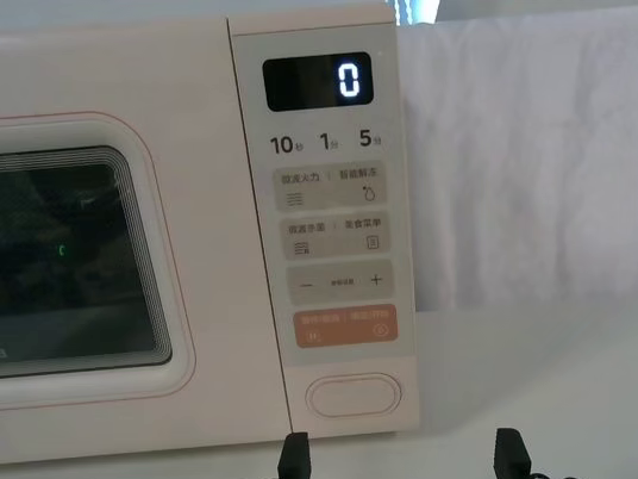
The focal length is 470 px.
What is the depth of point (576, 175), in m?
0.552
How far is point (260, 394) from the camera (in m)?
0.280
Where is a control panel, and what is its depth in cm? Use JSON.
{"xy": [329, 226], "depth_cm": 24.9}
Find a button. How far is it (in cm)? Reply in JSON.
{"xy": [352, 394], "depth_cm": 28.2}
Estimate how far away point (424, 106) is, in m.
0.522
